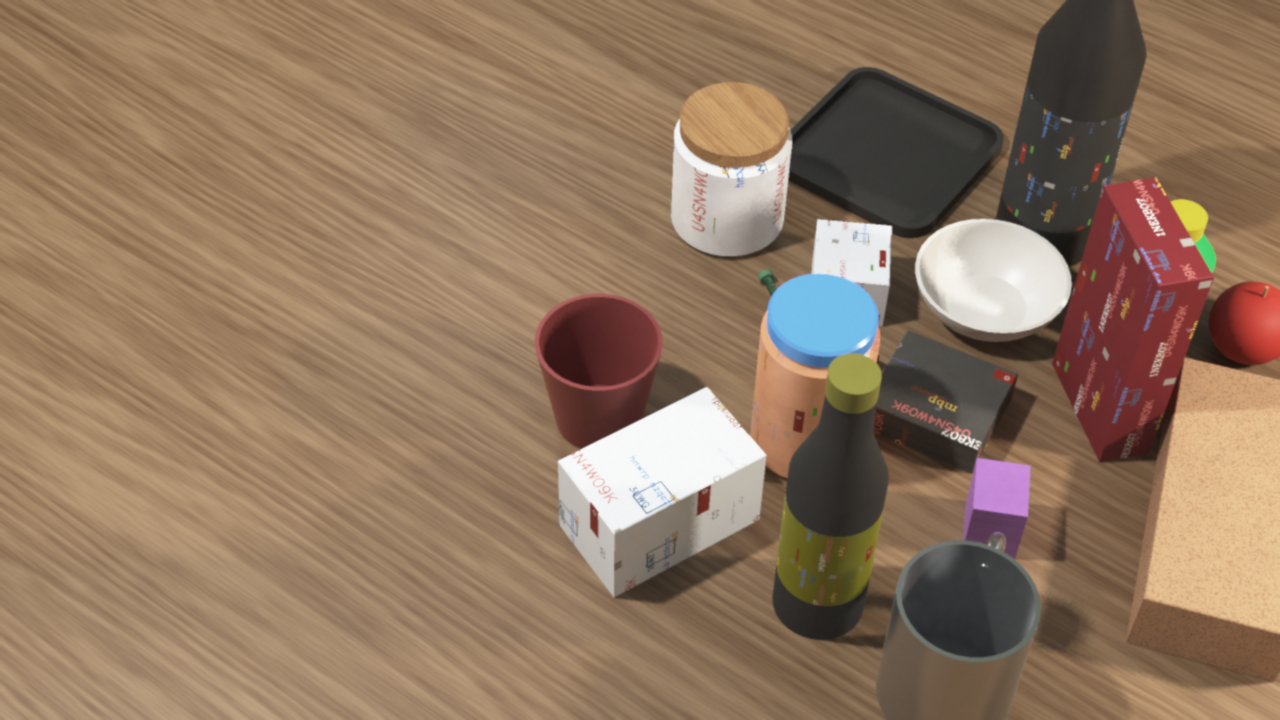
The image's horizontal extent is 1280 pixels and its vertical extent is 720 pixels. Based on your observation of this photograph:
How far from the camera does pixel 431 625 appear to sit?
3.928 feet

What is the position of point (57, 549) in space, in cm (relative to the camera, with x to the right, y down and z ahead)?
(-38.6, 12.5, 123.1)

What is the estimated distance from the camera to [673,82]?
60.68 inches

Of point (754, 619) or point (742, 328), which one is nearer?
point (754, 619)

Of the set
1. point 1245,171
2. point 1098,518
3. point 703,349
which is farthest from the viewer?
point 1245,171

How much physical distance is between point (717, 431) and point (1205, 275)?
322mm

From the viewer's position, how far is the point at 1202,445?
1.236 metres

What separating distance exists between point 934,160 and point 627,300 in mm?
343

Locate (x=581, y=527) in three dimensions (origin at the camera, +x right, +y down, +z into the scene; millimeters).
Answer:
(-38, 109, 1209)

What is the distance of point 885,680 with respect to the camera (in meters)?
1.141

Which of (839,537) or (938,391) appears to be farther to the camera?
(938,391)

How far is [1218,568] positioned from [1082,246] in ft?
1.040

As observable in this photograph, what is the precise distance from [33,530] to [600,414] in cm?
38.6

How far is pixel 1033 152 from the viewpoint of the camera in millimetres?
1337

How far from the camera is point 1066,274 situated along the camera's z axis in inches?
53.40

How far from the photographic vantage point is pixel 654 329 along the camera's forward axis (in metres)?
1.257

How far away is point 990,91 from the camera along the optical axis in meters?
1.540
